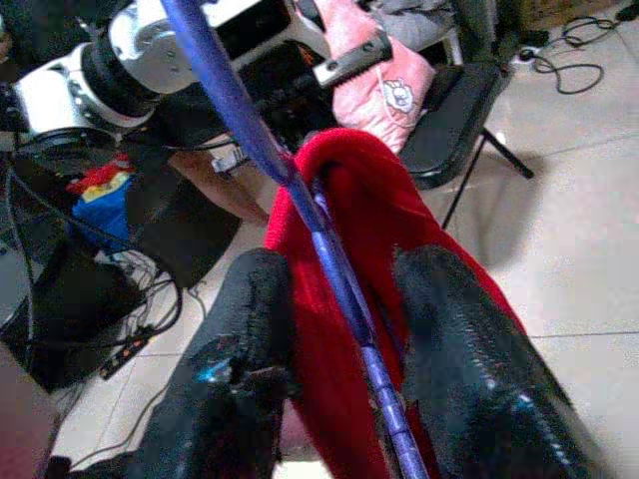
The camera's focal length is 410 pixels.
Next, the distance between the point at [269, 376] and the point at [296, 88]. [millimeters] 189 millimeters
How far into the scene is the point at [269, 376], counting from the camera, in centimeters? 6.2 centimeters
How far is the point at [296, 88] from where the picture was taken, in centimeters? 22.0 centimeters
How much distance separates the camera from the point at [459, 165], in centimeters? 81.0 centimeters
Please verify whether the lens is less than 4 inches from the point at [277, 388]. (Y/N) Y
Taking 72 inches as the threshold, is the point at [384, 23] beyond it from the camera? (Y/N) N
